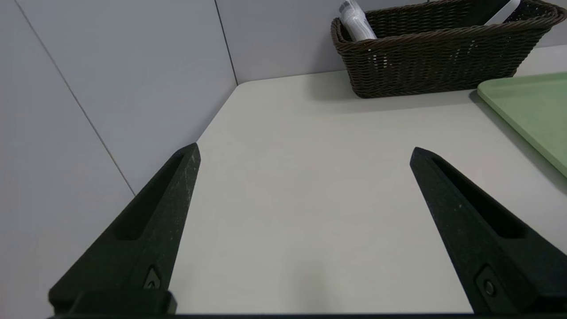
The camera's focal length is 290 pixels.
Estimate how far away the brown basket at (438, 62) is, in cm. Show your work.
Physical size ≈ 26.9 cm
Edge pixels: (335, 49), (532, 49)
Size in pixels = 532 - 335 = 197 px
Depth = focal length · physical size / size in pixels = 290 · 26.9 / 197 = 39.6 cm
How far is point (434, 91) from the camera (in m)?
0.452
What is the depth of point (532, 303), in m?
0.063
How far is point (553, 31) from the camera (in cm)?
51.9
